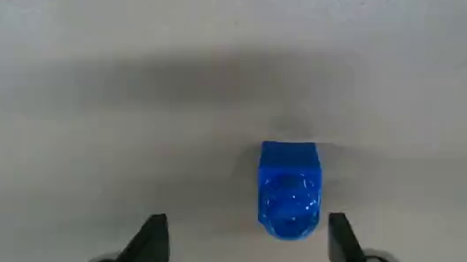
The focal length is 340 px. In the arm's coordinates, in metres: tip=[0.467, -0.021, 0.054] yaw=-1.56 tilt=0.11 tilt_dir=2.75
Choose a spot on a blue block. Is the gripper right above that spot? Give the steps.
Blue block: pixel (288, 189)
Spot straight below the gripper: (252, 213)
Offset right in the image ~ 0.017 m
Offset up in the image ~ 0.014 m
Image right, in the arm's axes = (cos(yaw), sin(yaw)) = (cos(-1.56), sin(-1.56)) = (0.011, -1.000)
Image up, in the arm's axes = (-sin(yaw), cos(yaw)) = (1.000, 0.011)
Move = offset right * image right + offset up * image up = 0.017 * (0.011, -1.000) + 0.014 * (1.000, 0.011) = (0.014, -0.017) m
New position = tip + move = (0.467, -0.021) + (0.014, -0.017) = (0.481, -0.038) m
Length of the move = sqrt(0.014**2 + (-0.017)**2) = 0.022 m
Lined up (within 0.02 m)? 0.022 >= 0.02, so no
